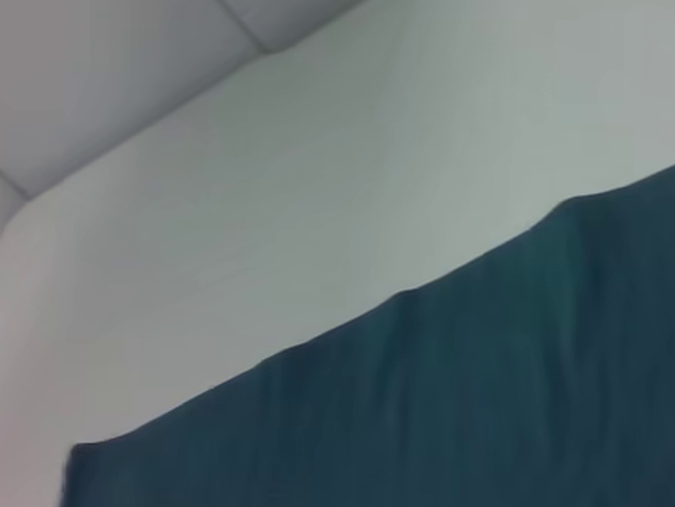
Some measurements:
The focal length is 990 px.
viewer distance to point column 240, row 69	39.1 inches.
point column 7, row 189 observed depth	46.5 inches.
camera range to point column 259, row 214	29.2 inches.
